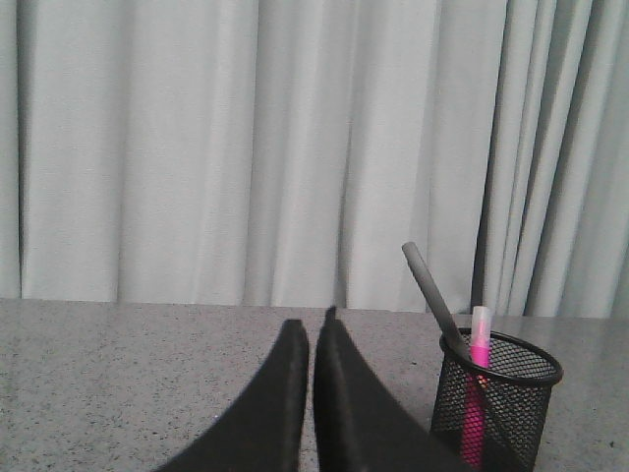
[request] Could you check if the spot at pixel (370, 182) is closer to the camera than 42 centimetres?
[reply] nope
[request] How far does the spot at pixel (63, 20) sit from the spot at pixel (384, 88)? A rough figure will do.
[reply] 39 centimetres
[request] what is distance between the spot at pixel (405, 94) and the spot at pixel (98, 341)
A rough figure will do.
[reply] 48 centimetres
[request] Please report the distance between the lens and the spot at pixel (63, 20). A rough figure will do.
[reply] 52 centimetres
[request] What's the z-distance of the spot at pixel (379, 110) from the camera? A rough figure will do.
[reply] 66 centimetres
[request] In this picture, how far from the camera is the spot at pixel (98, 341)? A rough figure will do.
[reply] 50 centimetres
